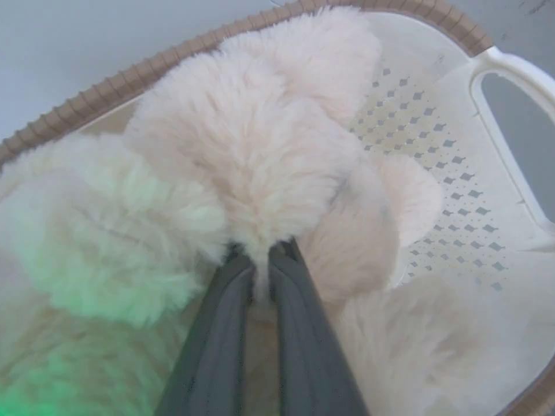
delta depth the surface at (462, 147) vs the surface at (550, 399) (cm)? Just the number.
5
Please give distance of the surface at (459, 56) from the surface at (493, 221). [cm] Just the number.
10
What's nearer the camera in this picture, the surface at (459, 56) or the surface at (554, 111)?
surface at (554, 111)
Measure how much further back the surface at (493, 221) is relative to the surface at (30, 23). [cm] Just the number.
4
